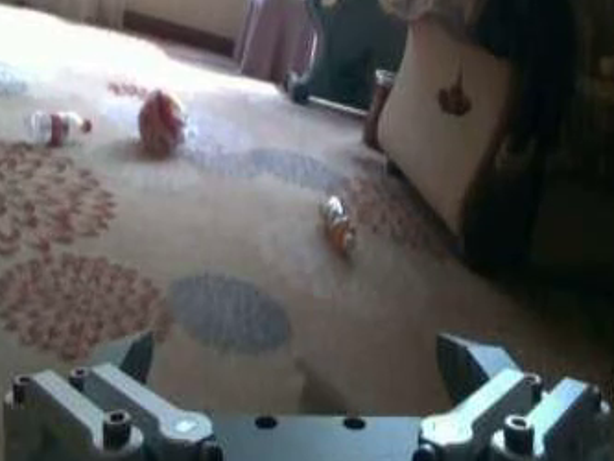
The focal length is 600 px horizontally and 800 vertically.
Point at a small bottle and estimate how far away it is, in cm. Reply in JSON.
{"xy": [50, 130], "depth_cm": 164.5}
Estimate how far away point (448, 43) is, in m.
1.91
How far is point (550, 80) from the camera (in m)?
1.57
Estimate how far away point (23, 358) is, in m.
0.87
